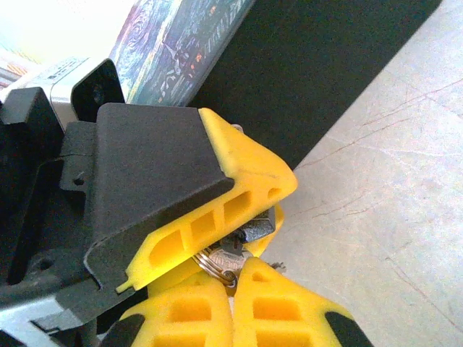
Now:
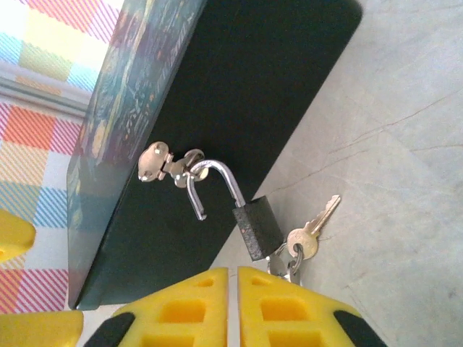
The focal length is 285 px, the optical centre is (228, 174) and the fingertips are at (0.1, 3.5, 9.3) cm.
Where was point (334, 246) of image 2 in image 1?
[371, 218]
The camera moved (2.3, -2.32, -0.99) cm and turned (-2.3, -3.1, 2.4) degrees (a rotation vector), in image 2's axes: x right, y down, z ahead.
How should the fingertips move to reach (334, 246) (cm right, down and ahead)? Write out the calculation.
Same point in image 1: (371, 218)
Lens distortion: small
Corrected for the turn = (371, 218) rotated by (2.3, 3.1, -2.4) degrees = (392, 201)
Parallax in x = 392 - 334 = 58 px
Pixels from centre = 392 - 228 = 164 px
Depth = (focal length * move right - pixels from centre * move ahead) / parallax = (285 * 2.3 - 164 * (-0.99)) / 58 = (655.5 - (-162.36)) / 58 = 817.86 / 58 = 14.1 cm
Right of the camera = (x - centre x) * depth / focal length = (334 - 228) * 14.1 / 285 = 5.2 cm
Down from the camera = (y - centre y) * depth / focal length = (246 - 174) * 14.1 / 285 = 3.6 cm
From the fingertips = (right, down, depth) - fingertips = (5.2, 3.6, 14.1) - (0.1, 3.5, 9.3) = (5.1, 0.1, 4.8) cm
Would closing now pinch that exact spot? no
